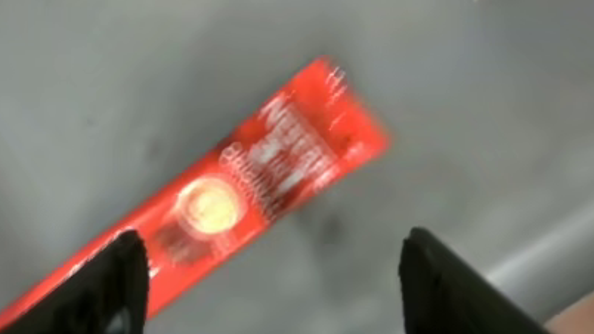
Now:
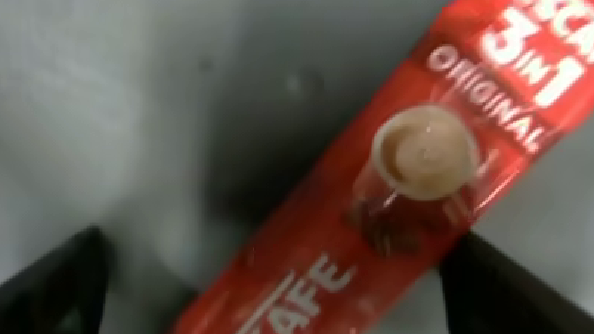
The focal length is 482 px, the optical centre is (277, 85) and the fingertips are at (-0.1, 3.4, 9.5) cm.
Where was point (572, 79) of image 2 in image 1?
[298, 179]
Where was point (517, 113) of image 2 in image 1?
[266, 192]
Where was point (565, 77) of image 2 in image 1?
[294, 177]
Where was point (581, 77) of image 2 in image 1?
[303, 179]
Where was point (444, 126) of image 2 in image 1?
[222, 192]
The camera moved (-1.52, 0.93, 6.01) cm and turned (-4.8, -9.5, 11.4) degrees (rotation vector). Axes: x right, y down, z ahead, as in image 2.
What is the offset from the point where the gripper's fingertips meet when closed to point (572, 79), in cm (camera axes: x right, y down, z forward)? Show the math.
Same point in image 1: (298, 179)
Lens distortion: small
With the camera's turn undone = (298, 179) rotated by (4.8, 9.5, -11.4) degrees = (393, 126)
Shift in x = 393 - 572 = -179 px
Pixels from centre = 393 - 277 = 116 px
Depth = (focal length · move right - pixels from centre · move ahead) / shift = (482 · (-1.52) - 116 · 6.01) / (-179) = (-732.64 - 697.16) / (-179) = -1429.8 / (-179) = 8.0 cm
Right of the camera = (x - centre x) · depth / focal length = (572 - 277) · 8.0 / 482 = 4.9 cm
Down from the camera = (y - centre y) · depth / focal length = (79 - 85) · 8.0 / 482 = -0.1 cm
From the fingertips = (right, down, depth) - fingertips = (4.9, -0.1, 8.0) - (-0.1, 3.4, 9.5) = (5.0, -3.5, -1.5) cm
Between the fingers? no
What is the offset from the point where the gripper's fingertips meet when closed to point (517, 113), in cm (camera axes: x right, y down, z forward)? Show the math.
Same point in image 1: (266, 192)
Lens distortion: small
With the camera's turn undone = (266, 192) rotated by (4.8, 9.5, -11.4) degrees = (363, 144)
Shift in x = 363 - 517 = -154 px
Pixels from centre = 363 - 277 = 86 px
Depth = (focal length · move right - pixels from centre · move ahead) / shift = (482 · (-1.52) - 86 · 6.01) / (-154) = (-732.64 - 516.86) / (-154) = -1249.5 / (-154) = 8.1 cm
Right of the camera = (x - centre x) · depth / focal length = (517 - 277) · 8.1 / 482 = 4.0 cm
Down from the camera = (y - centre y) · depth / focal length = (113 - 85) · 8.1 / 482 = 0.5 cm
From the fingertips = (right, down, depth) - fingertips = (4.0, 0.5, 8.1) - (-0.1, 3.4, 9.5) = (4.1, -2.9, -1.4) cm
Between the fingers? no
